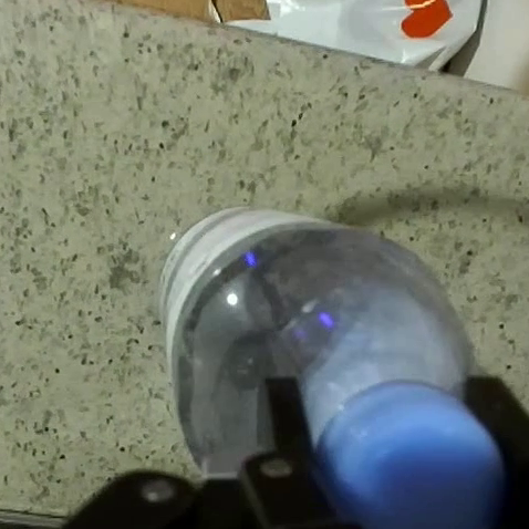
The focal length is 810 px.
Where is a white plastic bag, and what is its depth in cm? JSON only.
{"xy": [386, 9], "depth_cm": 99.7}
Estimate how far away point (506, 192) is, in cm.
39.8
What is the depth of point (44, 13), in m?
0.35
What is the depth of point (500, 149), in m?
0.39
